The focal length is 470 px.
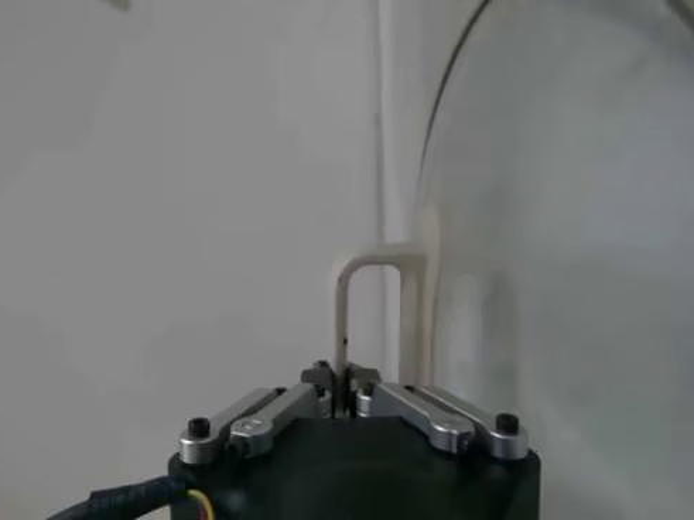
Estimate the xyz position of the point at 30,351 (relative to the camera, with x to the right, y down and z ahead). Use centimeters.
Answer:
(-39.4, 11.3, 54.6)

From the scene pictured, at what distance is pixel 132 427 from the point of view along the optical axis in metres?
0.574

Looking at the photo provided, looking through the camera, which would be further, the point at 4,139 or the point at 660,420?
the point at 4,139

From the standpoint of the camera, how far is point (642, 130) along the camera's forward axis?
0.141 m

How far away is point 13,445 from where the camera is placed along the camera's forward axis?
0.568 meters

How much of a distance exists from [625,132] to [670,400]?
80mm

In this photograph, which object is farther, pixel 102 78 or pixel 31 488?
pixel 31 488

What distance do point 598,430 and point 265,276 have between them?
0.426 meters

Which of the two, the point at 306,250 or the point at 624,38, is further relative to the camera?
the point at 306,250

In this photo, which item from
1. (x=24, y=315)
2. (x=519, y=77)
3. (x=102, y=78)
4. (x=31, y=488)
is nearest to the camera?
(x=519, y=77)

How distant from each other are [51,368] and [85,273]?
13.4cm

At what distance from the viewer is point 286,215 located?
1.767 ft

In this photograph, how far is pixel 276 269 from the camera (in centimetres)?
54.9

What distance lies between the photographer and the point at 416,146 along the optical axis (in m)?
0.371

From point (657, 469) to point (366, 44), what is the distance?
18.80 inches

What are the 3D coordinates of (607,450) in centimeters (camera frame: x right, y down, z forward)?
(8.9, 6.5, 16.4)

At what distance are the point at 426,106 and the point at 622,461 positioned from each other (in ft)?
0.832

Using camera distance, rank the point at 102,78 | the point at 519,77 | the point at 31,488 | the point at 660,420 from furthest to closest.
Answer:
the point at 31,488 → the point at 102,78 → the point at 519,77 → the point at 660,420

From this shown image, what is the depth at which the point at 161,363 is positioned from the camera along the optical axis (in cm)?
56.1

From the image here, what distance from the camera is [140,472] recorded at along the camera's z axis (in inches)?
23.09

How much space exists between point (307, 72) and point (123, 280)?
1.059ft

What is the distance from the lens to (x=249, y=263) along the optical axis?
54.6cm

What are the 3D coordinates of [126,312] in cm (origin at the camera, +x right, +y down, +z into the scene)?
(-26.9, 6.4, 54.6)
